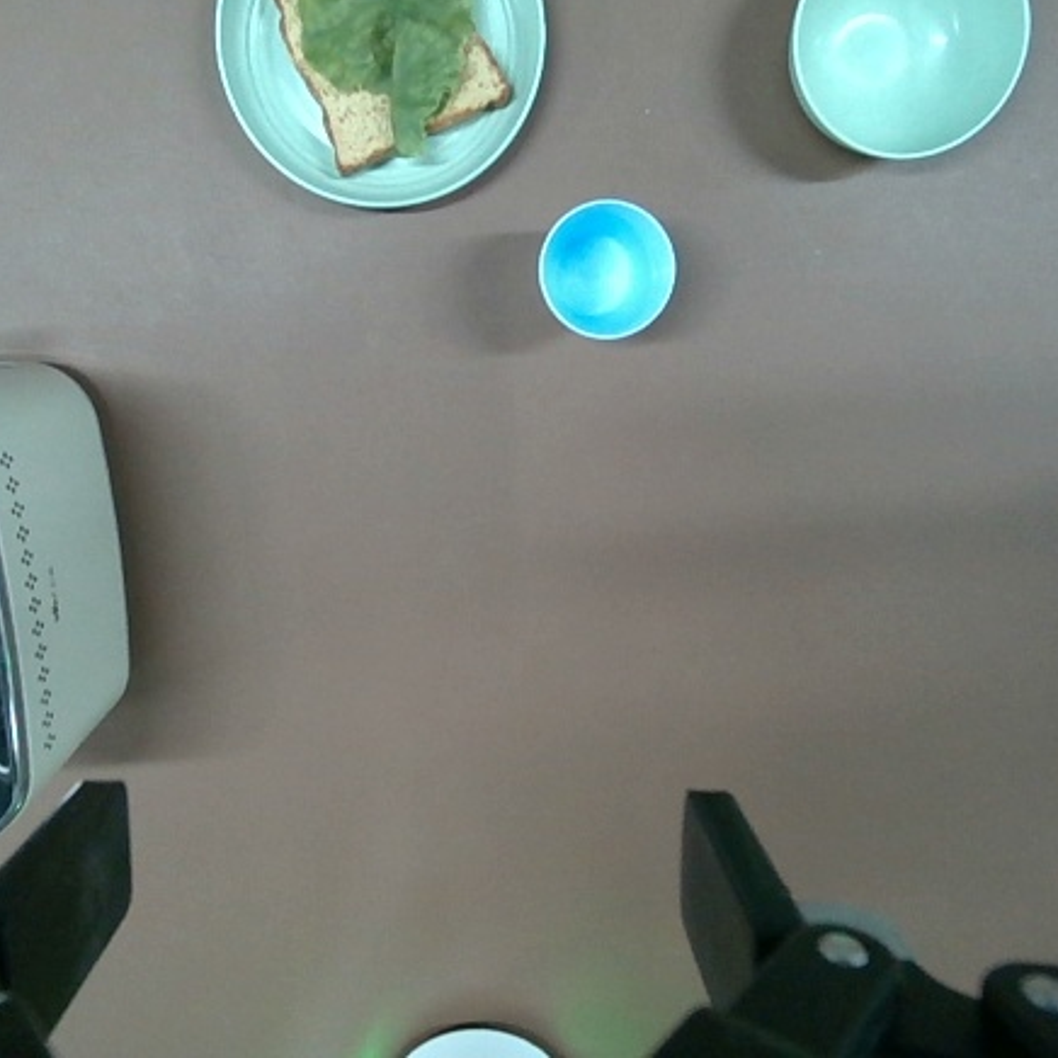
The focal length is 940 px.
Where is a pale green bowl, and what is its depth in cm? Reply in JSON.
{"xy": [906, 32], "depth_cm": 57.5}
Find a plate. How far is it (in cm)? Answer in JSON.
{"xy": [246, 88], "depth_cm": 57.3}
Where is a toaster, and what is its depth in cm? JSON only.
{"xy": [49, 571], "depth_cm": 52.5}
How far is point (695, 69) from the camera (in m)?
0.591
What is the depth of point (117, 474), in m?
0.639
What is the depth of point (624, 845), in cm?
69.1
